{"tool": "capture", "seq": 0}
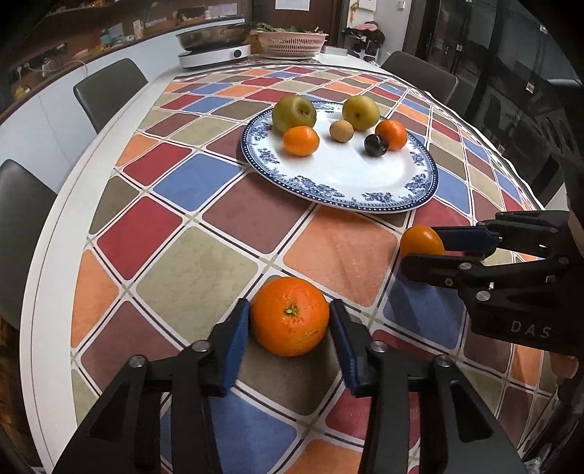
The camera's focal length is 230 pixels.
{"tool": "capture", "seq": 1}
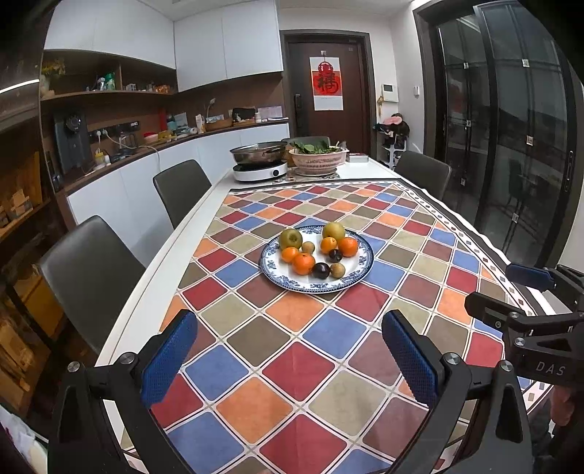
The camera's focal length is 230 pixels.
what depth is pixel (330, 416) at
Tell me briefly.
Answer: 194 mm.
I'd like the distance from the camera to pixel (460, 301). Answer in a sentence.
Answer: It's 297 mm away.
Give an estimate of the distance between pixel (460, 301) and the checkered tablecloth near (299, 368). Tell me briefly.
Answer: 292 mm
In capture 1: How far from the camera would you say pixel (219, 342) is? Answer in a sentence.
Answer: The camera is 294 mm from pixel (219, 342).
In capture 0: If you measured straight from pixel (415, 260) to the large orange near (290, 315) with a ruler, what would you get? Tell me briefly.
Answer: Estimated: 83 mm.
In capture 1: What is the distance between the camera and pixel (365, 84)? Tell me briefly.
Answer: Around 1924 mm.
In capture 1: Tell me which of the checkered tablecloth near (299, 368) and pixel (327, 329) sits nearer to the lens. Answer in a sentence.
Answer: That would be the checkered tablecloth near (299, 368).
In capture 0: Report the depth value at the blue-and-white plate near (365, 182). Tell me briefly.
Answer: Approximately 193 mm.
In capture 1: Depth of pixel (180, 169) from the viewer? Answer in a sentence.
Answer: It's about 972 mm away.
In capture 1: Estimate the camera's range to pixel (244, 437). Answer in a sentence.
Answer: It's about 177 mm away.
